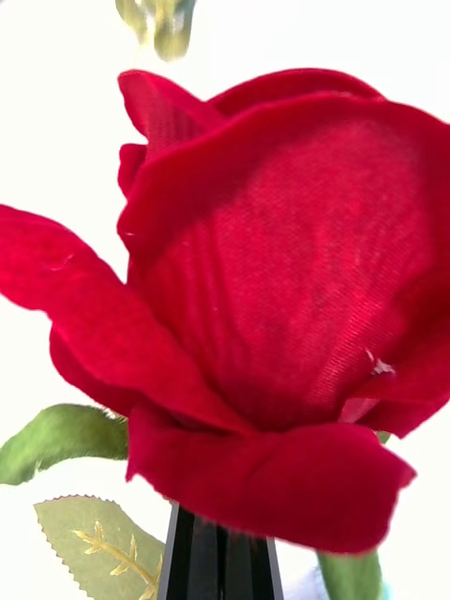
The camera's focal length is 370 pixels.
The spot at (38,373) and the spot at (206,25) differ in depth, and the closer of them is the spot at (38,373).
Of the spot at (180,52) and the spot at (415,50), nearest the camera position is the spot at (180,52).
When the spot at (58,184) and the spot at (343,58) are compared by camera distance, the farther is the spot at (343,58).
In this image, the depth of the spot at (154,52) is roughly 23 centimeters.
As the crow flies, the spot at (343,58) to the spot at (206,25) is 10 centimeters.
